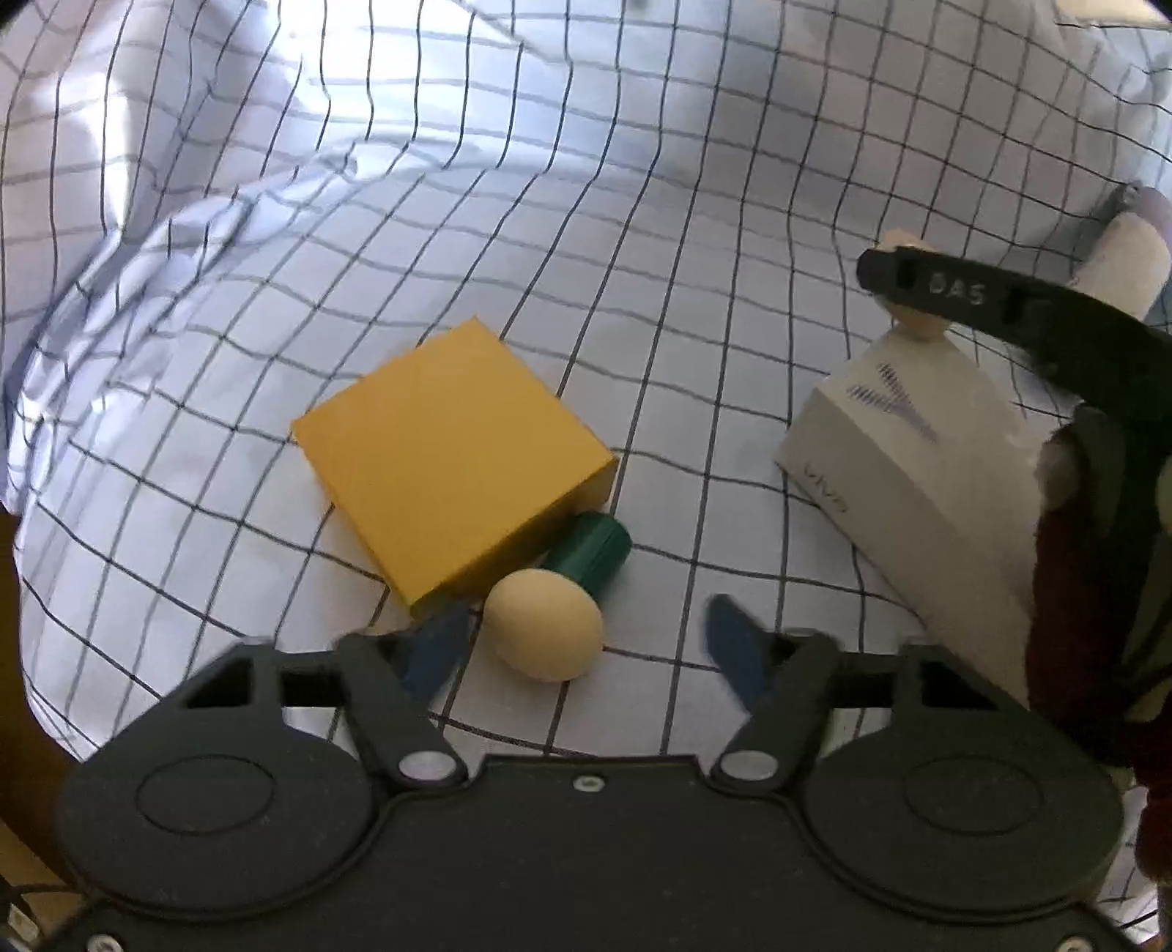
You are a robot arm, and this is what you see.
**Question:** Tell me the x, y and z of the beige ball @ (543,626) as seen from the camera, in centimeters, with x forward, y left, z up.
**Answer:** (15.3, 1.4, -4.3)

